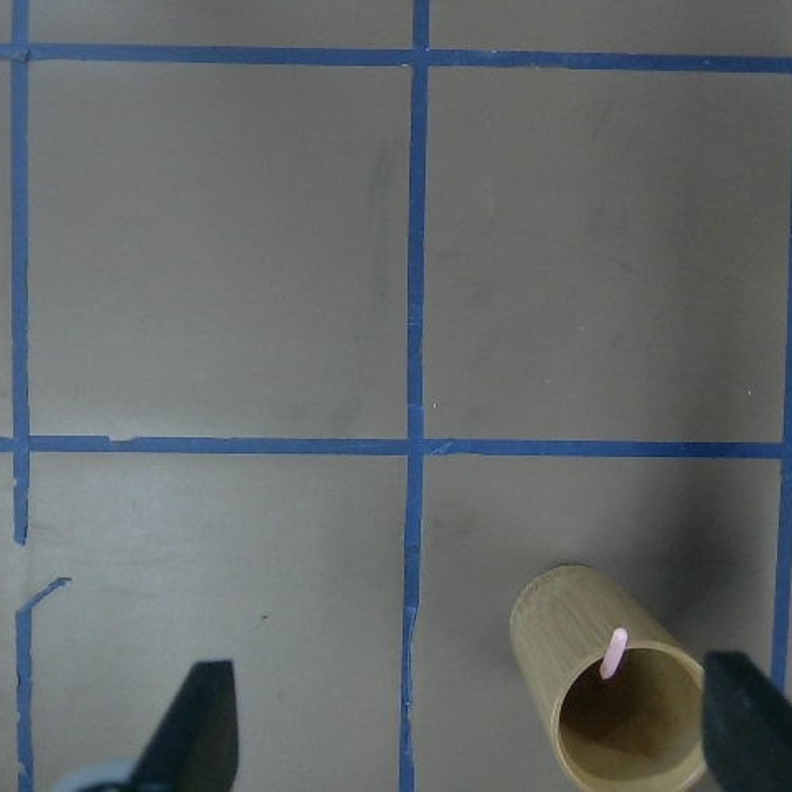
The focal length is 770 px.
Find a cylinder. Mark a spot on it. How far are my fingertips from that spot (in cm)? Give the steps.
Where the fingertips would meet: at (464, 672), depth ≈ 16.0 cm
Cylinder: at (626, 730), depth ≈ 42.9 cm
Forward = object depth − fingertip depth = 42.9 − 16.0 = 26.9 cm
Right of the fingertips ≈ 11.0 cm
Down from the fingertips ≈ 12.9 cm
Distance = √(forward² + right² + down²) = √(26.9² + 11.0² + 12.9²) = 31.8 cm
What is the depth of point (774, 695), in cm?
12.6
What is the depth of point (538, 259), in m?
0.48
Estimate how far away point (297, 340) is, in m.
0.48
